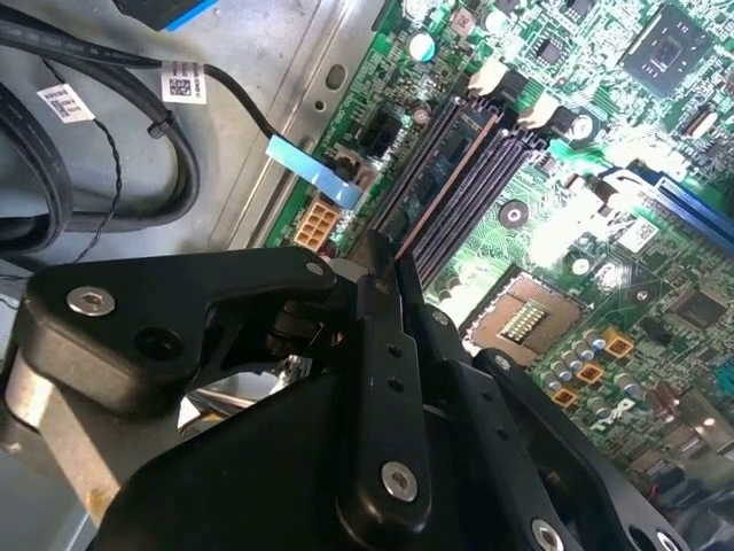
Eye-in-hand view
Query: Give the depth of the surface at x=123, y=331 relative to the camera. No need to be exact. Tell me briefly.
Result: Close to 3 inches.
Query: Give the depth of the surface at x=46, y=397 relative to the camera. No need to be exact. Tell me briefly.
Result: Close to 3 inches.
Query: Give the depth of the surface at x=299, y=227 relative to the camera. No need to be exact. Tell me briefly.
Result: Close to 7 inches.
Query: Give the depth of the surface at x=255, y=307 relative to the camera. No need to be exact. Tell me briefly.
Result: Close to 4 inches.
